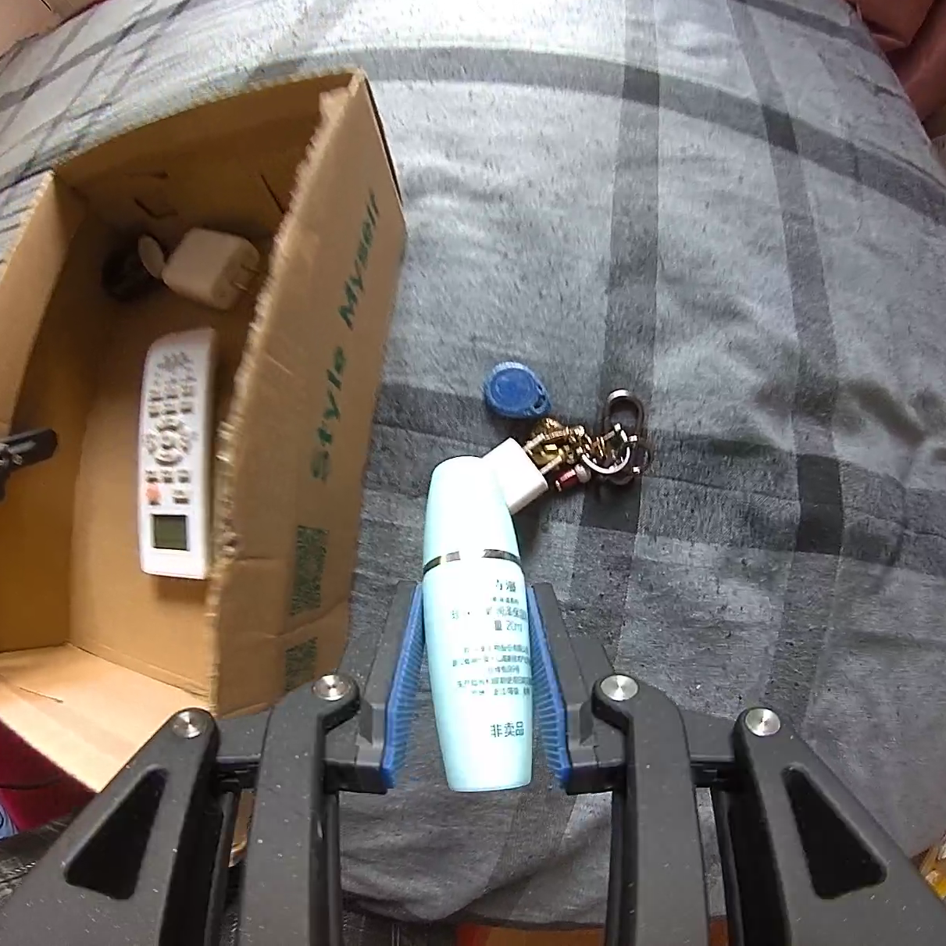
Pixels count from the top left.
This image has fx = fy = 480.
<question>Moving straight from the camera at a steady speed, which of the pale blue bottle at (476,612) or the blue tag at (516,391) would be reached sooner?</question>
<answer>The pale blue bottle.</answer>
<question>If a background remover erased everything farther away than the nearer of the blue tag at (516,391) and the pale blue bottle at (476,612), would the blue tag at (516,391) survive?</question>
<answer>No.</answer>
